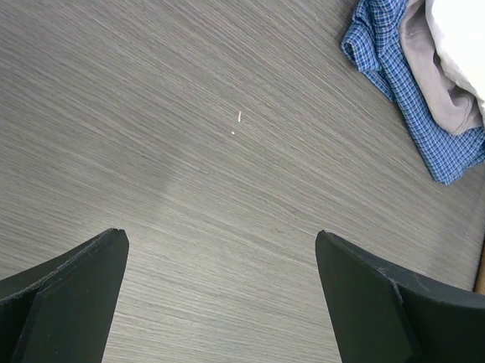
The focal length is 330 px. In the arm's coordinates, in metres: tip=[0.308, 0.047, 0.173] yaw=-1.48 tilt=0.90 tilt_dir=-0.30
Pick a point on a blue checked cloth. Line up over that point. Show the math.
Blue checked cloth: pixel (372, 44)
Where the gripper would land: (144, 205)
Error right in the image ≈ 0.245 m
Error up in the image ≈ 0.170 m
Image right, in the arm's axes = (cos(yaw), sin(yaw)) = (cos(-1.48), sin(-1.48)) = (0.091, -0.996)
Image up, in the arm's axes = (-sin(yaw), cos(yaw)) = (0.996, 0.091)
Move = error right × image right + error up × image up = 0.245 × (0.091, -0.996) + 0.170 × (0.996, 0.091) = (0.192, -0.229) m
New position = tip + move = (0.308, 0.047) + (0.192, -0.229) = (0.500, -0.182) m
Distance to move = √(0.192² + (-0.229)²) = 0.299 m
Lined up already (within 0.02 m)? 0.299 ≥ 0.02, so no
